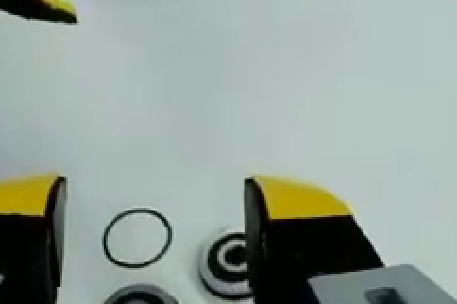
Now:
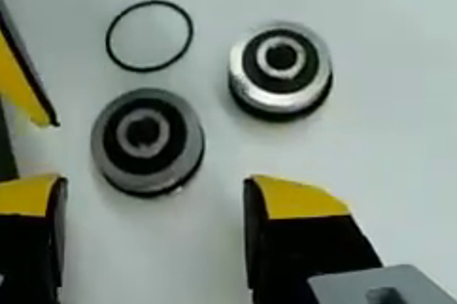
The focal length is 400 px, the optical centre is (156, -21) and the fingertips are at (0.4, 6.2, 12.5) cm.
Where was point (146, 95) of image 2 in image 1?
[137, 289]
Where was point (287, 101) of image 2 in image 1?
[245, 285]
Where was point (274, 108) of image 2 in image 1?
[236, 292]
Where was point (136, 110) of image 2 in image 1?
[130, 301]
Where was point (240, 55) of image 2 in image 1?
[207, 255]
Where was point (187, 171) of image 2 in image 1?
out of view
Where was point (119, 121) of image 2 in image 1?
out of view
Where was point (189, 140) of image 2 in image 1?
out of view
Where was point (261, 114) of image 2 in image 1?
[227, 296]
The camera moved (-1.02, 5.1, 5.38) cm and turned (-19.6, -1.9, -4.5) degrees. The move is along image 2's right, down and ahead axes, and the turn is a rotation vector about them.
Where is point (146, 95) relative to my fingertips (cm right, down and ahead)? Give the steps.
Match in image 1: (137, 289)
Lens distortion: too large to triangulate
Depth by eye: about 15.2 cm
Right of the camera: about -0.4 cm
Down from the camera: about 4.6 cm
From the fingertips = (right, down, depth) - fingertips = (-0.4, 4.6, 15.2) - (0.4, 6.2, 12.5) = (-0.8, -1.6, 2.7) cm
If I closed now, would that point be between the fingertips? no
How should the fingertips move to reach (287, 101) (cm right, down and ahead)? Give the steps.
Match in image 1: (245, 285)
Lens distortion: too large to triangulate
Depth by eye: about 13.9 cm
Right of the camera: about 4.9 cm
Down from the camera: about 4.6 cm
From the fingertips = (right, down, depth) - fingertips = (4.9, 4.6, 13.9) - (0.4, 6.2, 12.5) = (4.5, -1.6, 1.4) cm
If I closed now, would that point be between the fingertips? maybe
